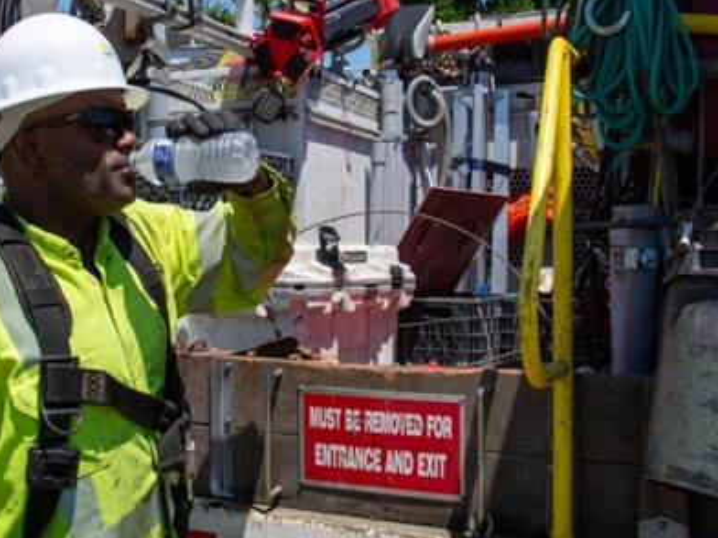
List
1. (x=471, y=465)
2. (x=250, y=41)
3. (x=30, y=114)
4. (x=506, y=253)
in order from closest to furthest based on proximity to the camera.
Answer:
(x=30, y=114) → (x=471, y=465) → (x=250, y=41) → (x=506, y=253)

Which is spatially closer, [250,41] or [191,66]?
[250,41]

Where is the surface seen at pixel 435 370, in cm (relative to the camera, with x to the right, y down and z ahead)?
(19, 26, 261)

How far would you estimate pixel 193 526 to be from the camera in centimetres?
277

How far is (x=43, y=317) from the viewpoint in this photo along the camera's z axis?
6.02ft

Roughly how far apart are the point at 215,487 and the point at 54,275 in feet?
3.42

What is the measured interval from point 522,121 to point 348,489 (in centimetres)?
376

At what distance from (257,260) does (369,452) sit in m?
0.57

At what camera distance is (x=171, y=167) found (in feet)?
8.77

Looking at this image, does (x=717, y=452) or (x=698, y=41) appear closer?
(x=717, y=452)

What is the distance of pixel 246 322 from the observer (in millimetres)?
3462

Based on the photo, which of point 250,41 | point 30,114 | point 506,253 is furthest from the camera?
point 506,253

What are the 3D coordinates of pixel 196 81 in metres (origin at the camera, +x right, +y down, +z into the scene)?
(-0.74, -0.86, 4.47)

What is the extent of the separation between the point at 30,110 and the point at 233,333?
1.54 m

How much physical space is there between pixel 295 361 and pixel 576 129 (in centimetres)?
206

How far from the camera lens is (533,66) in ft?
20.1

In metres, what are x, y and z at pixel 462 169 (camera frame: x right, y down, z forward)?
(0.55, -0.54, 5.38)

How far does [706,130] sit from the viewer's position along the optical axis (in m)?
2.77

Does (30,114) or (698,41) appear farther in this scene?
(698,41)

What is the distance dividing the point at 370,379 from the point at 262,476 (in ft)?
1.38

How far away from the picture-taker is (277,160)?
3.99 metres

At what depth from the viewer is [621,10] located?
2656 mm

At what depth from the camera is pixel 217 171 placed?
2384 mm
